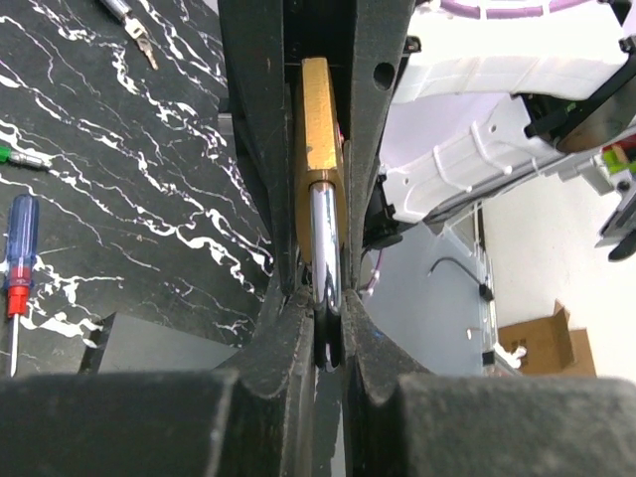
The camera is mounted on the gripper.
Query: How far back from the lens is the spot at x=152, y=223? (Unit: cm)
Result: 46.2
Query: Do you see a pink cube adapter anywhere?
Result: nope
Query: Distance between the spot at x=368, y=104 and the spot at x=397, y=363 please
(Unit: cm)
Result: 10.2
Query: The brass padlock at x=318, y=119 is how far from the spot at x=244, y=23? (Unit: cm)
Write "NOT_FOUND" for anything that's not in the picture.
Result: 4.1
